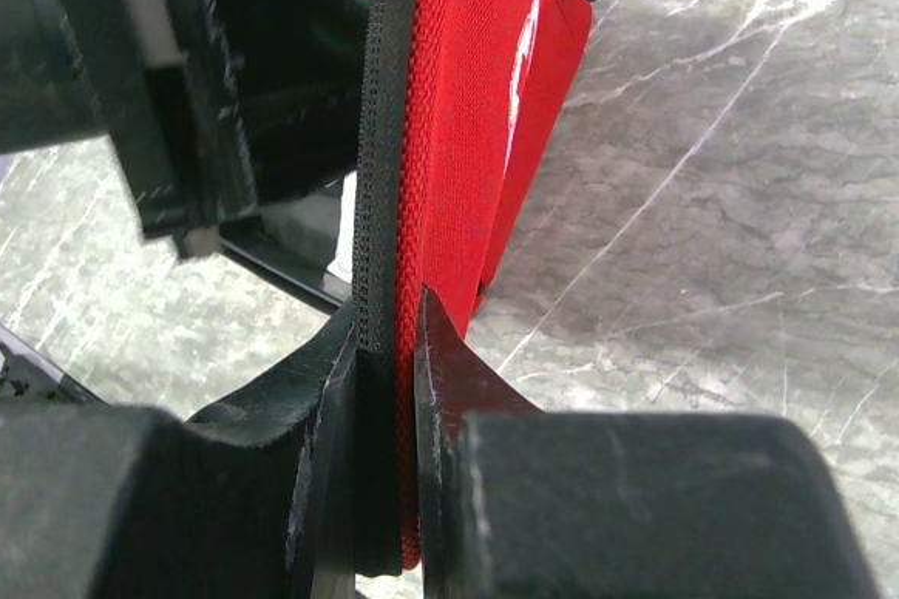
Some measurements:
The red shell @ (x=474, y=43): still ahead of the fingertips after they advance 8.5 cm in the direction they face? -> No.
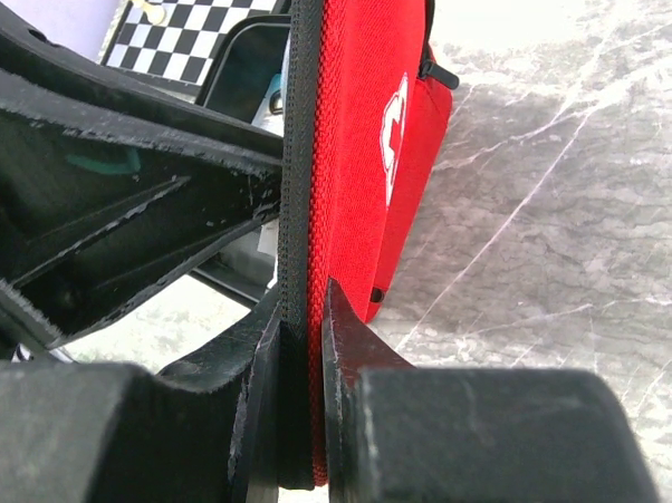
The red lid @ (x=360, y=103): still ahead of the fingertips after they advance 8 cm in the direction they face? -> No.
